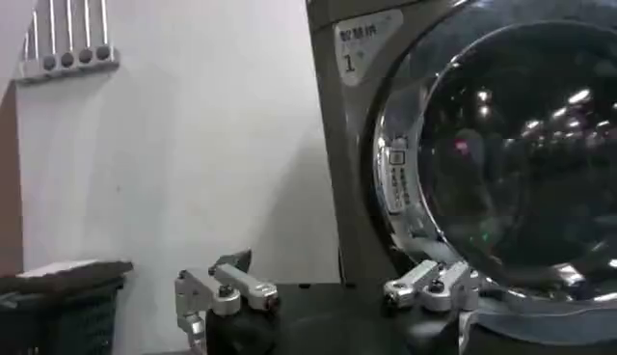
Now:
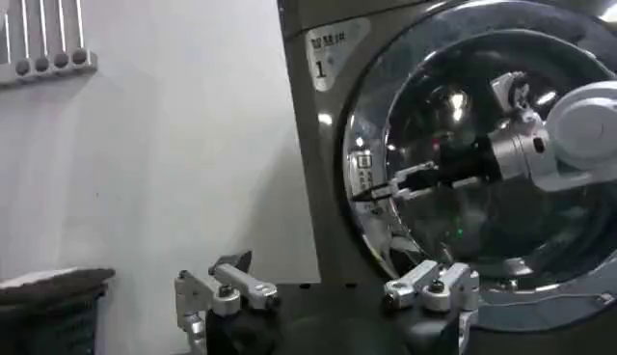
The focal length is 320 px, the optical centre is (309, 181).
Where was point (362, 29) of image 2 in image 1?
[393, 21]
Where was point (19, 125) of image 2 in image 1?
[45, 119]
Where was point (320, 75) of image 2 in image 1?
[349, 69]
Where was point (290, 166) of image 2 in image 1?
[311, 166]
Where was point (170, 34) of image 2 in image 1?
[191, 30]
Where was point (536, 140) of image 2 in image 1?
moved
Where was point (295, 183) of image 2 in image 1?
[313, 181]
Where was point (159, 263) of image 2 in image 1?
[176, 258]
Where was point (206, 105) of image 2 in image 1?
[226, 101]
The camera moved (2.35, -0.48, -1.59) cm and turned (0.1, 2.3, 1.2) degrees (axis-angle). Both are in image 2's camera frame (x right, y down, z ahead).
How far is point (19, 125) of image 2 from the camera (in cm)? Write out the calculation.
Same point in image 1: (45, 119)
Lens distortion: small
Without the rotation = (45, 119) rotated by (-0.1, -2.3, -1.2) degrees = (21, 123)
Disparity in x = 21 - 19 = 2 px, too small to triangulate
Depth ≈ 148.7 cm
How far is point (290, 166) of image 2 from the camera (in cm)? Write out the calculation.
Same point in image 1: (311, 166)
Lens distortion: small
Without the rotation = (311, 166) rotated by (-0.1, -2.3, -1.2) degrees = (298, 167)
Disparity in x = 298 - 290 = 8 px, too small to triangulate
Depth ≈ 130.8 cm
